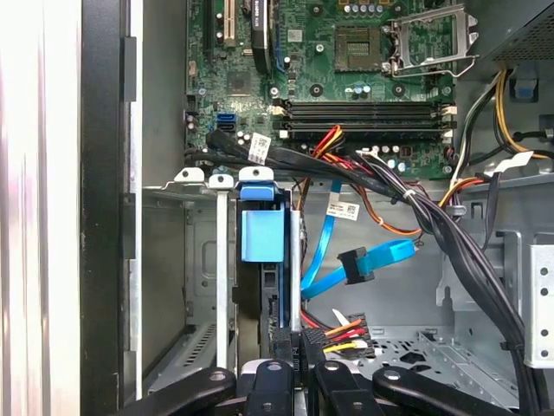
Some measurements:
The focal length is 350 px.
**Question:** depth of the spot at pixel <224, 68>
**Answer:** 317 millimeters

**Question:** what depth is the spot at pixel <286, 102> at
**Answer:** 300 millimeters

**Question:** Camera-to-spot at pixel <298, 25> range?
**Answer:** 317 millimeters

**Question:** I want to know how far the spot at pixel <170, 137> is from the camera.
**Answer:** 269 millimeters

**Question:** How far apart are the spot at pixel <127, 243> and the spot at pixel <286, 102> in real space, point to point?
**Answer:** 193 millimeters

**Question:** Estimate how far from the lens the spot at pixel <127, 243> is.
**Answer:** 165 millimeters

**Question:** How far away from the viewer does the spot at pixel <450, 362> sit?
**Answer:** 264 millimeters

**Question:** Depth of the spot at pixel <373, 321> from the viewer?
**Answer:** 328 millimeters

